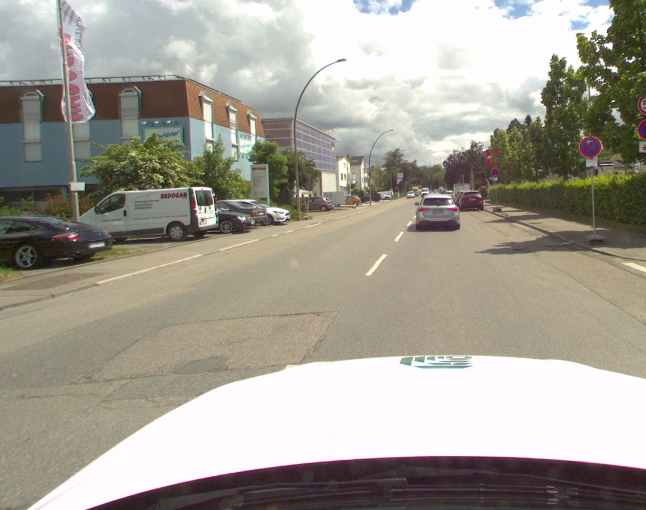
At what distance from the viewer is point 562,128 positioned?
65.3 ft

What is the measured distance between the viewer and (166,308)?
7.32 m

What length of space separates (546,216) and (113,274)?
1855 centimetres

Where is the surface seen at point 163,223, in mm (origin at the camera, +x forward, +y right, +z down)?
(18028, -5541, -1270)

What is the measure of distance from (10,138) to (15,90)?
151 inches

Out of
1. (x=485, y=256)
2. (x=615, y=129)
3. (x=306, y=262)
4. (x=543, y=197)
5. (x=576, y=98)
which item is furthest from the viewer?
(x=543, y=197)

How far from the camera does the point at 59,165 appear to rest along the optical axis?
3894 centimetres

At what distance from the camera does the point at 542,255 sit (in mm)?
9515

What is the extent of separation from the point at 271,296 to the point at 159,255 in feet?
28.2

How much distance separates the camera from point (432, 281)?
24.7ft

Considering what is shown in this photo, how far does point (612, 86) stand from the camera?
11.9 m

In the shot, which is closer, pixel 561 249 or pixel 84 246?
pixel 561 249

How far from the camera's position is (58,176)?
3910 cm

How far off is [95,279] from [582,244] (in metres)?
11.5

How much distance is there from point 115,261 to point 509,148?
3597 centimetres

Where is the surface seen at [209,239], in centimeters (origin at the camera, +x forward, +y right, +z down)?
(1896, -416, -71)

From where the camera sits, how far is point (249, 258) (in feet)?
41.7

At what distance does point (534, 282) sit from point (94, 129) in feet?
126

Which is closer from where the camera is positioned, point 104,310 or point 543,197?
point 104,310

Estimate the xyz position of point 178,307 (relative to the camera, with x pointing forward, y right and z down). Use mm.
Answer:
(7317, -1970, 695)

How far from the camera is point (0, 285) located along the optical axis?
10737 millimetres

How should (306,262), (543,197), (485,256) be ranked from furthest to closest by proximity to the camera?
1. (543,197)
2. (306,262)
3. (485,256)

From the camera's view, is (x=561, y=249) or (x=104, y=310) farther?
(x=561, y=249)
